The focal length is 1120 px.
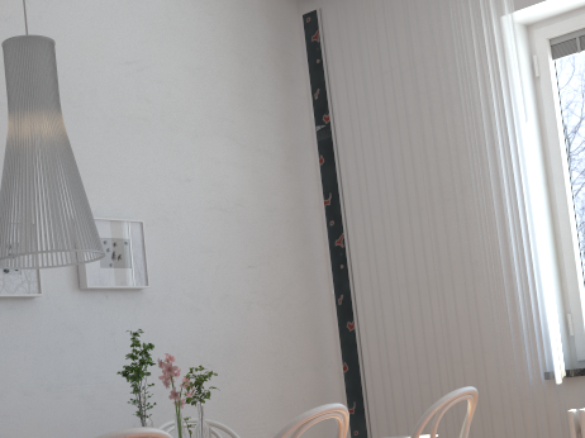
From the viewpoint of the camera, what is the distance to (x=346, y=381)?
5.27 metres

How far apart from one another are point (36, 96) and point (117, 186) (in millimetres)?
1538

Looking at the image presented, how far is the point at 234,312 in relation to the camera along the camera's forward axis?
15.9ft

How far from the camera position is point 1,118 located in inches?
163

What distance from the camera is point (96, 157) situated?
443 cm

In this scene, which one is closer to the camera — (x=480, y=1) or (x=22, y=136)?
(x=22, y=136)

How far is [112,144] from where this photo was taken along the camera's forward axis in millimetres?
4505

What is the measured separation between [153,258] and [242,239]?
540mm

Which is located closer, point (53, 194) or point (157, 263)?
point (53, 194)

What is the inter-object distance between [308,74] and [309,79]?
0.03 meters

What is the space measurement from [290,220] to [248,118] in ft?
1.67

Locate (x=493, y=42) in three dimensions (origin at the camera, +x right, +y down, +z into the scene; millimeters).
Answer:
(839, -735, 4737)

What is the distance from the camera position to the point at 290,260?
17.0 feet

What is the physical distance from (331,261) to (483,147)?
1019mm

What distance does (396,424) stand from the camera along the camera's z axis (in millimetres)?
4945

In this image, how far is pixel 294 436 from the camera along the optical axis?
2.69 meters

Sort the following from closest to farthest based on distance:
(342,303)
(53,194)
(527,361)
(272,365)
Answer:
(53,194) → (527,361) → (272,365) → (342,303)

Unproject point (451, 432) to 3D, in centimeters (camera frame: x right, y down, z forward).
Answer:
(68, 92, 476)

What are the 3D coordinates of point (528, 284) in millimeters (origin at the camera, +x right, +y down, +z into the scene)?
(970, 268, 4582)

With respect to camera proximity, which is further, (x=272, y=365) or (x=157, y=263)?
(x=272, y=365)

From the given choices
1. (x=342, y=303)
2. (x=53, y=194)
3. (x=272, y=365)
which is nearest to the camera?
(x=53, y=194)

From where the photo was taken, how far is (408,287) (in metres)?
4.94

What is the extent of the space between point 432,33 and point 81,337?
2.00m
